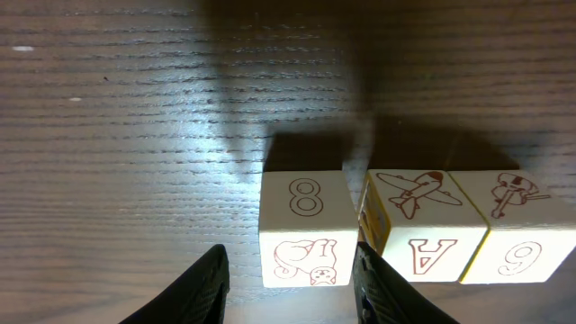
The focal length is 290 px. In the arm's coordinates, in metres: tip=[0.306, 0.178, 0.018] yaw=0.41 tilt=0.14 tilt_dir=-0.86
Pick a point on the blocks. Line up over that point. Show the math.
Blocks: pixel (306, 229)
Going straight down, the gripper lands at: (284, 268)
Error right in the picture ≈ 0.006 m
Error up in the picture ≈ 0.018 m
Picture right, in the arm's axes = (cos(yaw), sin(yaw)) = (cos(0.41), sin(0.41)) = (0.917, 0.399)
Picture up, in the arm's axes = (-sin(yaw), cos(yaw)) = (-0.399, 0.917)
Move = error right × picture right + error up × picture up = 0.006 × (0.917, 0.399) + 0.018 × (-0.399, 0.917) = (-0.002, 0.019) m
New position = tip + move = (0.306, 0.178) + (-0.002, 0.019) = (0.304, 0.197) m
Distance to move = √((-0.002)² + 0.019²) = 0.019 m
Lined up to begin with (within 0.02 m)? 0.019 < 0.02, so yes
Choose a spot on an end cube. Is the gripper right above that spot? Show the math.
End cube: pixel (522, 226)
Going straight down, the gripper lands at: (284, 268)
Error right in the picture ≈ 0.073 m
Error up in the picture ≈ 0.016 m
Picture right, in the arm's axes = (cos(yaw), sin(yaw)) = (cos(0.41), sin(0.41)) = (0.917, 0.399)
Picture up, in the arm's axes = (-sin(yaw), cos(yaw)) = (-0.399, 0.917)
Move = error right × picture right + error up × picture up = 0.073 × (0.917, 0.399) + 0.016 × (-0.399, 0.917) = (0.061, 0.044) m
New position = tip + move = (0.306, 0.178) + (0.061, 0.044) = (0.367, 0.222) m
Distance to move = √(0.061² + 0.044²) = 0.075 m
Lined up (within 0.02 m)? 0.075 ≥ 0.02, so no
